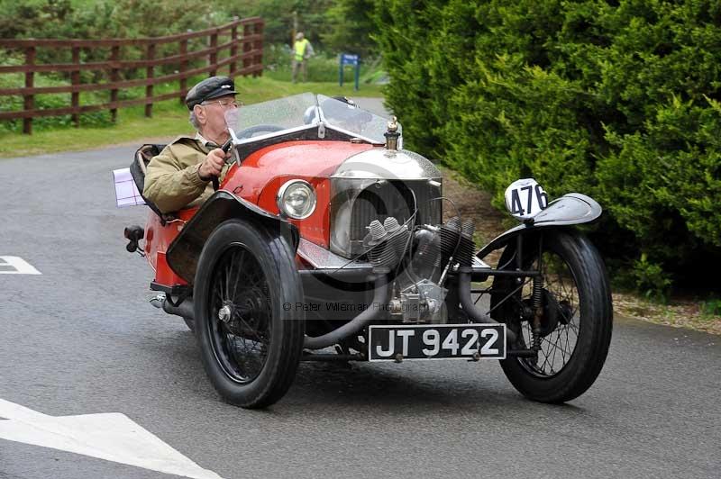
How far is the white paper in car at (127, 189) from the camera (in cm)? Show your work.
Edge pixels: (125, 168), (131, 205)
Actual size ≈ 25.6 cm
Size in the image = √((131 - 125)² + (205 - 168)²) = 37 px
Focal length ≈ 2280 px
Depth = focal length × actual size / size in the image = 2280 × 25.6 / 37 = 1577.5 cm
